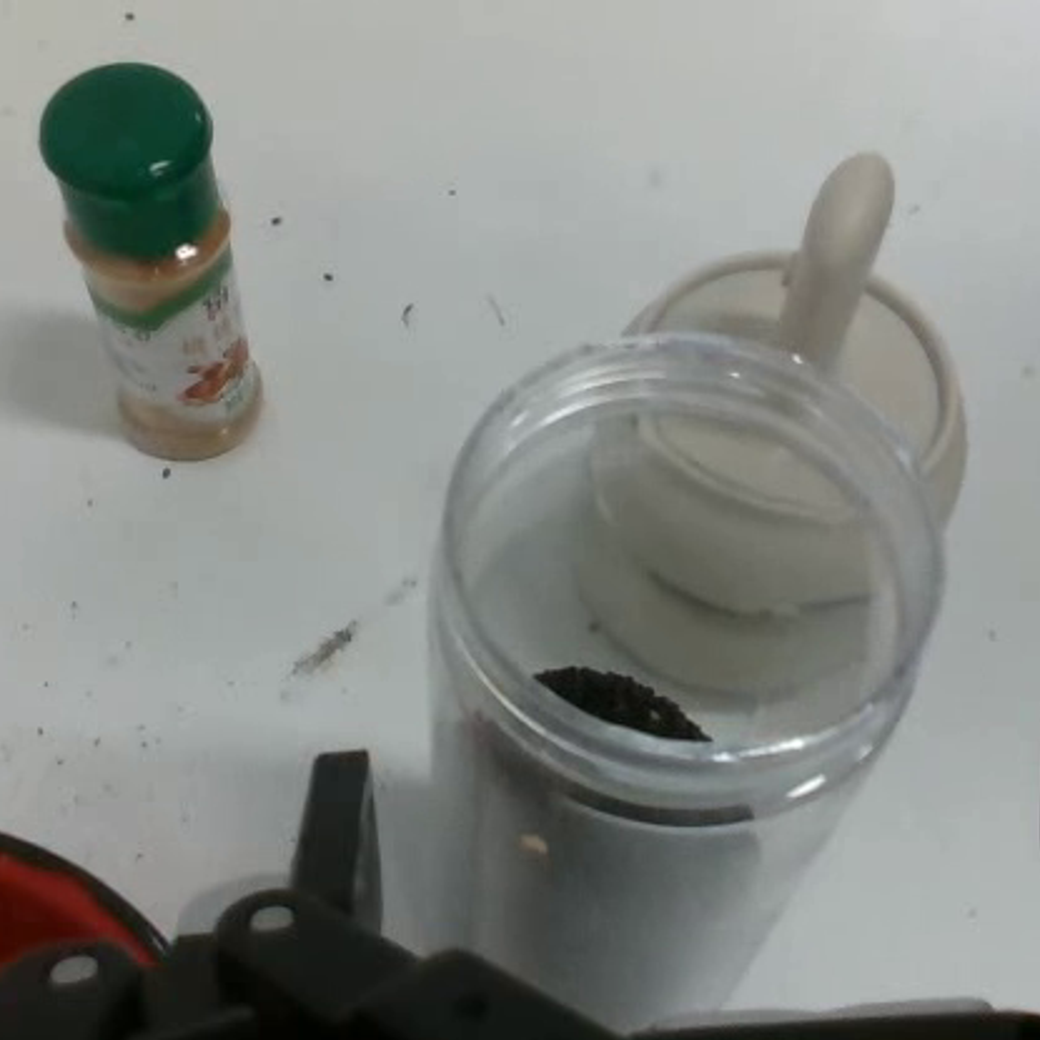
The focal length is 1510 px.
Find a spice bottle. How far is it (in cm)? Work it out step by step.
Pixel: (126, 131)
Endpoints: (87, 282), (229, 240)
Apparent size = √((229 - 87)² + (282 - 240)²) = 148 px
Real size ≈ 3.3 cm
Depth = focal length · real size / apparent size = 1510 · 3.3 / 148 = 33.7 cm
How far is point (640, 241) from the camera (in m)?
0.444
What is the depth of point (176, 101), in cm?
32.6
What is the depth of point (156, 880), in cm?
34.8
